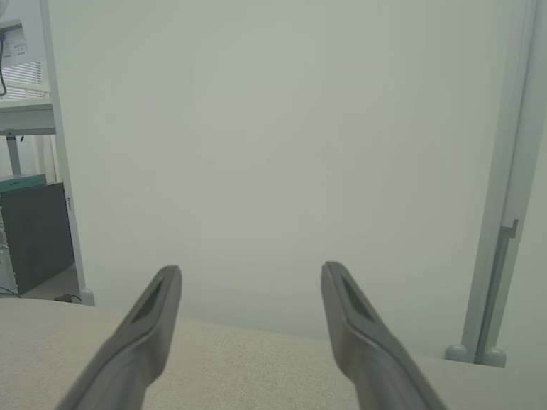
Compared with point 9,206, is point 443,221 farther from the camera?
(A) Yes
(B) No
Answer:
B
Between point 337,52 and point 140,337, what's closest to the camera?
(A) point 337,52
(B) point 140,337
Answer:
B
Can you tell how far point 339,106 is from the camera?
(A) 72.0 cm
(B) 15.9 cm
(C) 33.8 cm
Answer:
A
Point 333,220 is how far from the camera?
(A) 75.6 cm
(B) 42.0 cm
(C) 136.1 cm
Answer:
A
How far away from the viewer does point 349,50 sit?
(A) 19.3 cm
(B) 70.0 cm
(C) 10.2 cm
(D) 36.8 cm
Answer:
B
